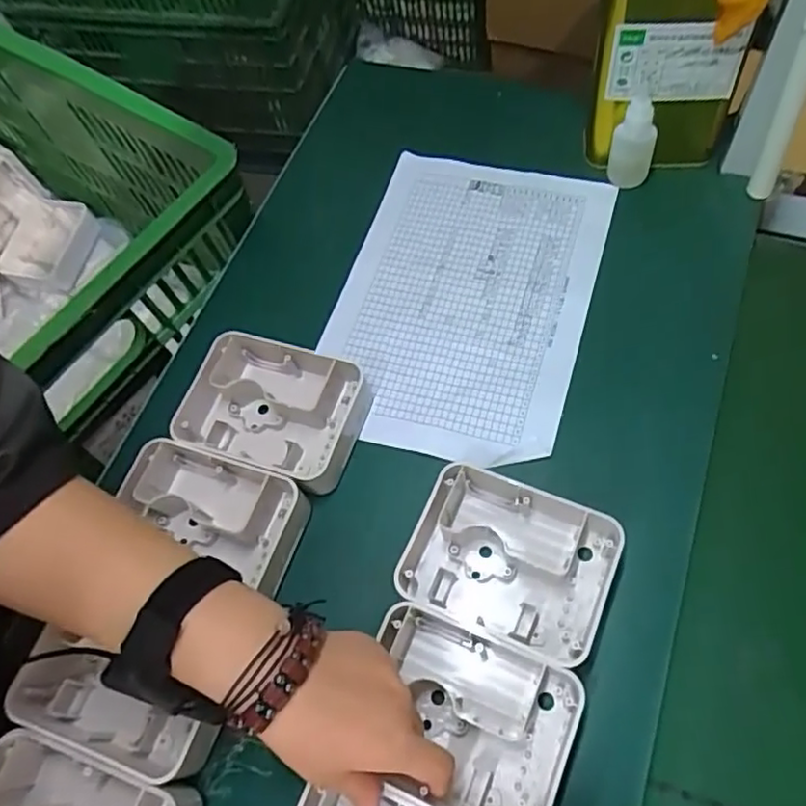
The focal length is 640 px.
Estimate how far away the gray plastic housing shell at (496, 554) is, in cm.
43.3
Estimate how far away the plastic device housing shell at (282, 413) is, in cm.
50.1
